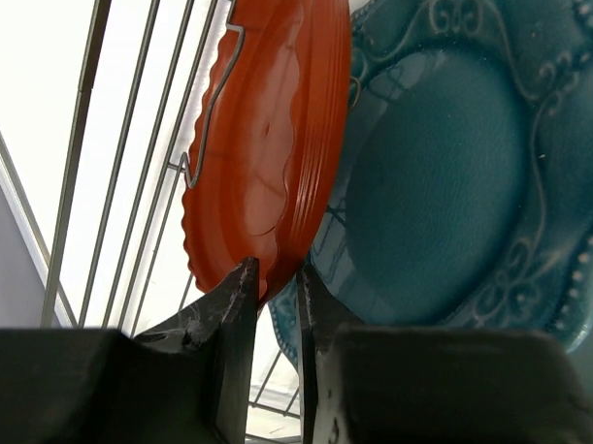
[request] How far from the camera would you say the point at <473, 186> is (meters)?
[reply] 0.137
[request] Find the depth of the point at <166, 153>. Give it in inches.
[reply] 10.6
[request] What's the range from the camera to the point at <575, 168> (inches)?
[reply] 4.0
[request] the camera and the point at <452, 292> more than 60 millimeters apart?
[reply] yes
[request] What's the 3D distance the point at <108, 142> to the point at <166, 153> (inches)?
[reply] 1.6
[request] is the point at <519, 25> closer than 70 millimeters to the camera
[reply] no
